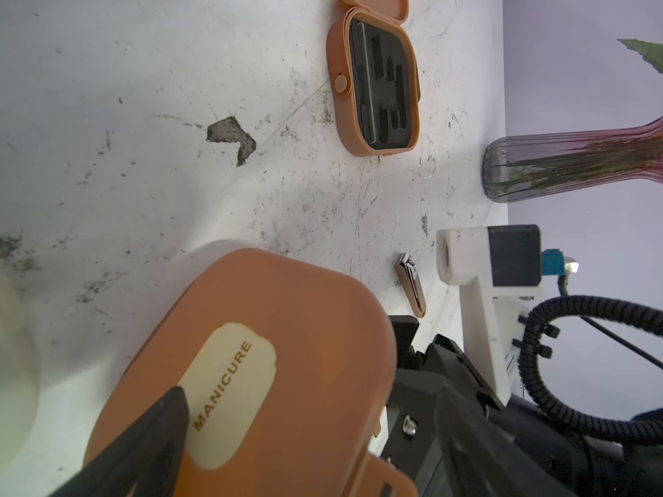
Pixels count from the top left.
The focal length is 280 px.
Operator: Along the camera's depth axis, how much farther is the point at <587, 91> than the point at <145, 426>? (in inches) Answer in JSON.
Robot: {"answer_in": 17.9}
Operator: Of the point at <192, 90> and the point at <81, 145>, which lies nearer to the camera? Answer in JSON.
Robot: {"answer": "point at <81, 145>"}
Operator: Given the point at <137, 450> and the point at <135, 286>, return the one closer to the camera. Answer in JSON.
Robot: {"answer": "point at <137, 450>"}
